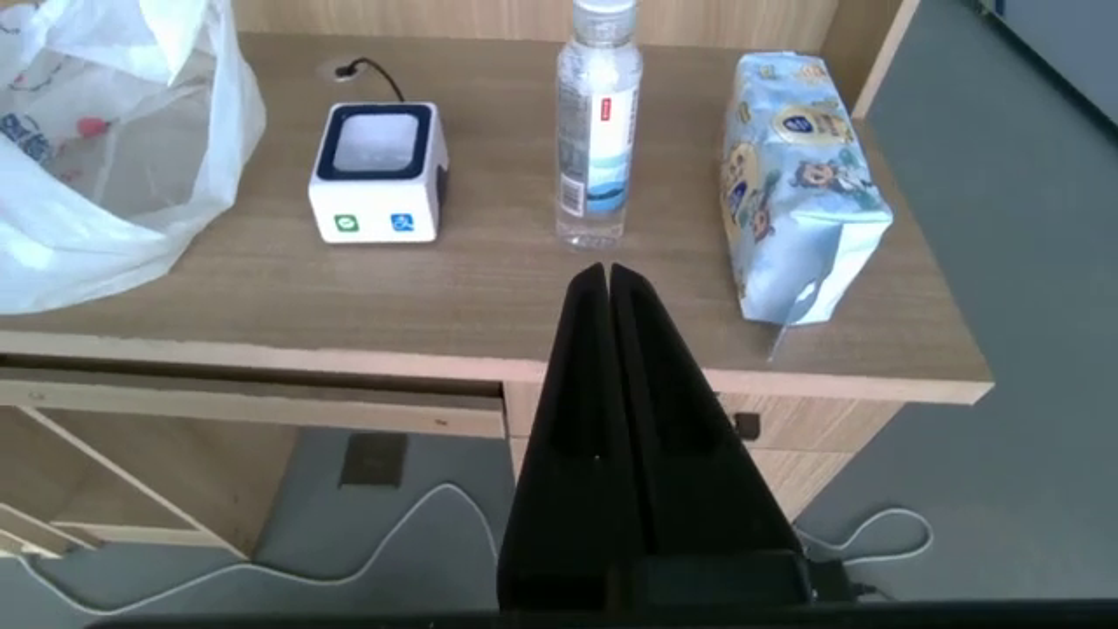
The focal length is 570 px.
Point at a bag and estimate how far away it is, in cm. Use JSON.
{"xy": [806, 210], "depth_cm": 37.2}
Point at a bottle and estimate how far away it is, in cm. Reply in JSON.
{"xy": [600, 58], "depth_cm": 36.0}
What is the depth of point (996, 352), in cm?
142.3
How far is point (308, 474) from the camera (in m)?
1.096
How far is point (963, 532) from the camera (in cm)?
117.6
